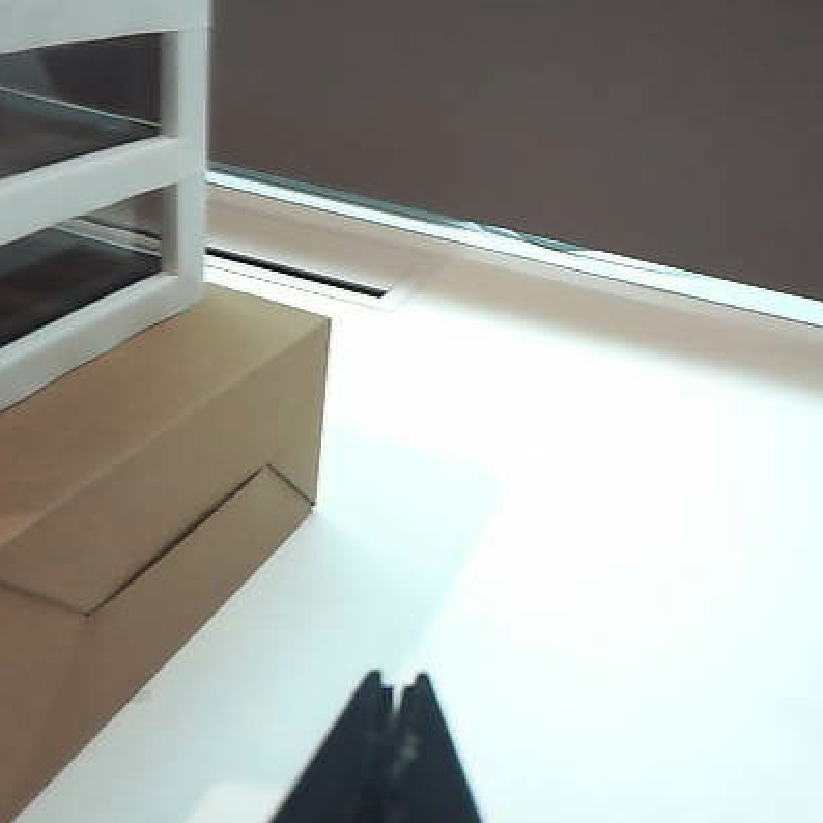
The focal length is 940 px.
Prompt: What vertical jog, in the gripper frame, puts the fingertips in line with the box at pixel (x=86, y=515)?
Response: 8.6 cm down

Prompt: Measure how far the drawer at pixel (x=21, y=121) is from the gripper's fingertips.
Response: 23.3 cm

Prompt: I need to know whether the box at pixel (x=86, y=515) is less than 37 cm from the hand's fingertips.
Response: Yes

